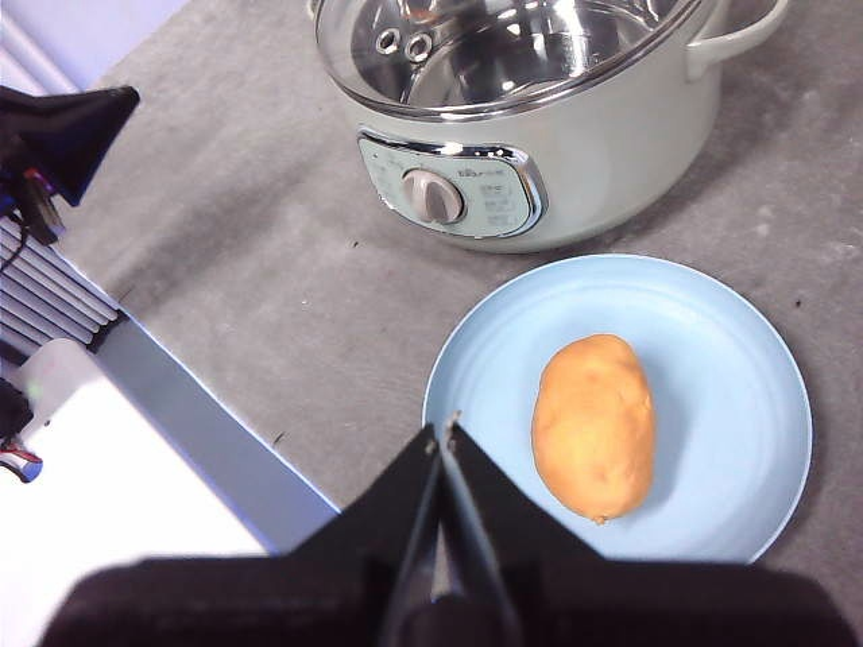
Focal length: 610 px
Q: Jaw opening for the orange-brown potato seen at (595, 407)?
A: 5.7 centimeters
